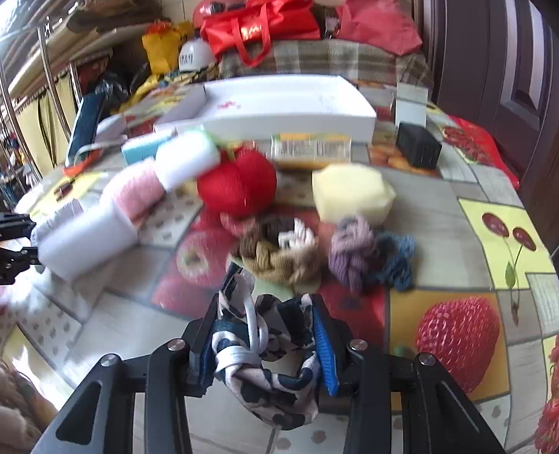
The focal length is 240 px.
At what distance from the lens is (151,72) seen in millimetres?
812

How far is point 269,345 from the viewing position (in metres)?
0.098

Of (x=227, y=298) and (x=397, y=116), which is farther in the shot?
(x=397, y=116)

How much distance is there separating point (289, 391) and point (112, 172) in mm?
361

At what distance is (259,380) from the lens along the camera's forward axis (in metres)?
0.065

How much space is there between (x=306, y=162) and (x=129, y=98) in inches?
43.67

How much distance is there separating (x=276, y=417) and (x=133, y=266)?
16.0 centimetres

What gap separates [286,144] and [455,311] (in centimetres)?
18.7

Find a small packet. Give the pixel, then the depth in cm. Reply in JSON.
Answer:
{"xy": [310, 149], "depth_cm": 19.7}

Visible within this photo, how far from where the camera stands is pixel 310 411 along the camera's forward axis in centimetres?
6.6

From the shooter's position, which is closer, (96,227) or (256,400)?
(256,400)

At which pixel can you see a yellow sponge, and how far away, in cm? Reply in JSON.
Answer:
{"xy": [350, 193], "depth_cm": 16.0}

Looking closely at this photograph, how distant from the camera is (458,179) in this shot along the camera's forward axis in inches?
9.09

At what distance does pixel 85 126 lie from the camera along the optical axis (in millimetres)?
304

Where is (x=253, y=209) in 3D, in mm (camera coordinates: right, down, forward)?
(-20, -13, 183)

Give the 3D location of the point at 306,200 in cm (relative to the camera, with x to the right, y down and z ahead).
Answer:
(2.4, -2.4, 21.1)

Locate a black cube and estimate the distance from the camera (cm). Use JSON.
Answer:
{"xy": [417, 145], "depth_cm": 23.2}

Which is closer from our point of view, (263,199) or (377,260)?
(377,260)

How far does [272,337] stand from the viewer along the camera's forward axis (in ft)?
0.319

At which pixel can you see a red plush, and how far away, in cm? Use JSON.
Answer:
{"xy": [237, 182], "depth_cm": 17.1}

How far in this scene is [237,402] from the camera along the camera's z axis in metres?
0.099
